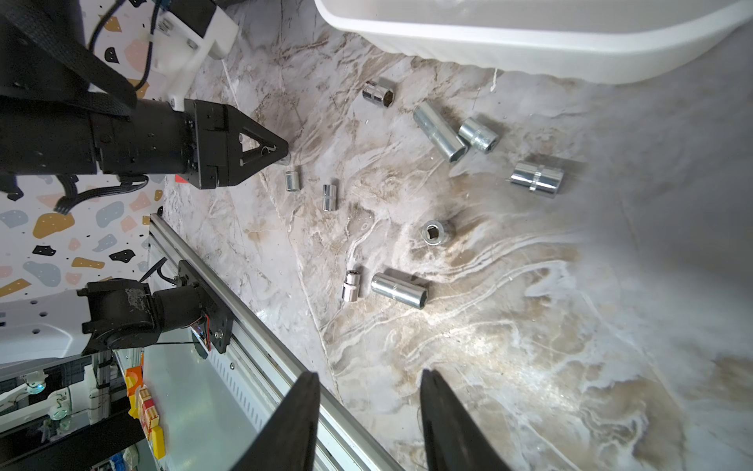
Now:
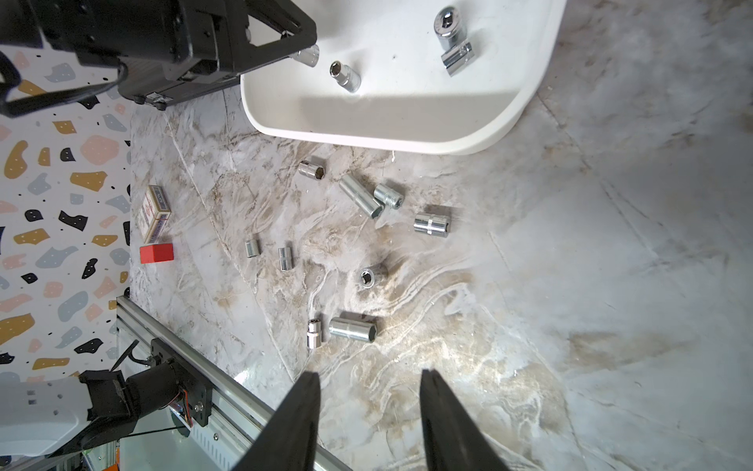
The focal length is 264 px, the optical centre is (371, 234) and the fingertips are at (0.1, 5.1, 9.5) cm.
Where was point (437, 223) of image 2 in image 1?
[547, 178]
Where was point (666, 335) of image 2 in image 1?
out of view
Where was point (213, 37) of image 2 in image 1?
out of view
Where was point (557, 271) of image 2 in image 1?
[721, 269]
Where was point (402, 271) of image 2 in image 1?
[476, 233]
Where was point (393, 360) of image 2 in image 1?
[442, 334]
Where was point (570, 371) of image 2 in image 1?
[703, 401]
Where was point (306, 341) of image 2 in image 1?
[340, 292]
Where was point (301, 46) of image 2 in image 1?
out of view
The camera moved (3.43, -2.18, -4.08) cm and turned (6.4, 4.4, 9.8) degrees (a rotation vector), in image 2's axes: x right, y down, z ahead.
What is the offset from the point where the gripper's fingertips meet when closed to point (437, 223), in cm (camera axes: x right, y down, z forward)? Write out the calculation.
Match in image 1: (547, 178)
Lens distortion: small
Without the rotation = (547, 178) rotated by (-6.4, -4.4, -9.8) degrees = (507, 185)
Disparity in x = 507 − 437 = 70 px
Pixels from centre = 507 − 371 = 136 px
Depth = (focal length × move right − pixels from centre × move ahead) ÷ disparity = (264 × 3.43 − 136 × (-4.08)) ÷ 70 = (905.52 − (-554.88)) ÷ 70 = 1460.4 ÷ 70 = 20.9 cm
Right of the camera ≈ 5.2 cm
Down from the camera ≈ -0.7 cm
Offset = (right, down, depth) − fingertips = (5.2, -0.7, 20.9) − (0.1, 5.1, 9.5) = (5.1, -5.8, 11.4) cm
Is that point where the fingertips would close? no
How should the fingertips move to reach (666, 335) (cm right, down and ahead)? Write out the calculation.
Match in image 1: out of view, so can't triangulate
Depth ≈ 15.4 cm
Right of the camera ≈ 17.3 cm
Down from the camera ≈ 5.6 cm
Offset = (right, down, depth) − fingertips = (17.3, 5.6, 15.4) − (0.1, 5.1, 9.5) = (17.2, 0.5, 5.9) cm
Is that point where the fingertips would close? no
